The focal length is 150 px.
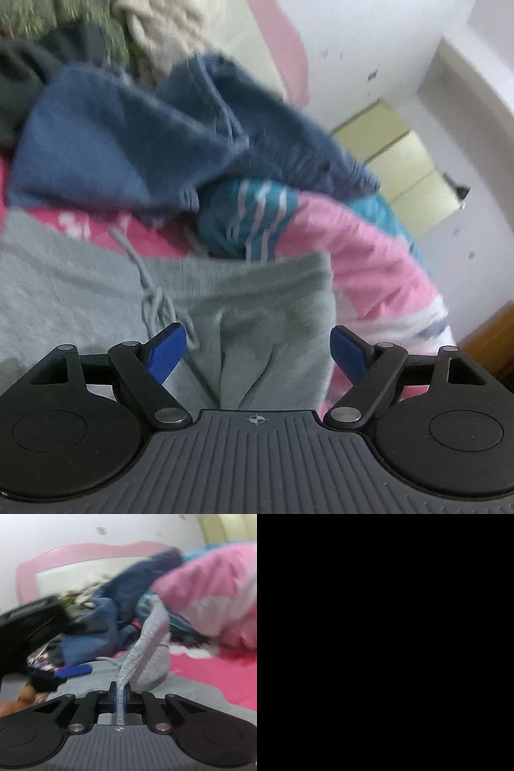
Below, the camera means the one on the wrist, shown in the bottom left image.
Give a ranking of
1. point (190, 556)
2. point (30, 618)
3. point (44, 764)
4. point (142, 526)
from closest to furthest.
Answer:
point (44, 764) → point (30, 618) → point (190, 556) → point (142, 526)

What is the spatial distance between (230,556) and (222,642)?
21.8 centimetres

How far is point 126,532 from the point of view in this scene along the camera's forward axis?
37.30 inches

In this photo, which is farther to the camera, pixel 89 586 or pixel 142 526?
pixel 142 526

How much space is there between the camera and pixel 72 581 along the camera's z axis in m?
0.779

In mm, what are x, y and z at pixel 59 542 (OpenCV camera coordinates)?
(-444, -671, 737)

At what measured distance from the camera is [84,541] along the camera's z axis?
0.817 m

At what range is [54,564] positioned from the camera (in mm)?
722

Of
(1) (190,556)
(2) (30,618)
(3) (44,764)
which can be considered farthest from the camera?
(1) (190,556)

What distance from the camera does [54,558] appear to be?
718 mm

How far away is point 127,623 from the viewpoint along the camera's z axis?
410 millimetres

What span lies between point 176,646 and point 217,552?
0.843 ft

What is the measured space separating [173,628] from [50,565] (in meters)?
0.791

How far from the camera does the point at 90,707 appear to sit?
7.1 cm

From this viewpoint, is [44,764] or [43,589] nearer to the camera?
[44,764]

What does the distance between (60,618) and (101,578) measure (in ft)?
1.967

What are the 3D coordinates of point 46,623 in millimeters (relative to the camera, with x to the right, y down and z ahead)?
(-76, -18, 123)

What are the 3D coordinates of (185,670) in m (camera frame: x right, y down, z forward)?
(0.110, 0.053, 0.268)

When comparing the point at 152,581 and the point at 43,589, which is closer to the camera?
the point at 152,581

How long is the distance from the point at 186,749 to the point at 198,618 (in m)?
0.339

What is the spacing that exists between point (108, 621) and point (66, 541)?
2.733 ft

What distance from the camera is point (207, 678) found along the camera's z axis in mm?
227

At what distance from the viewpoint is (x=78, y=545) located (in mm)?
775
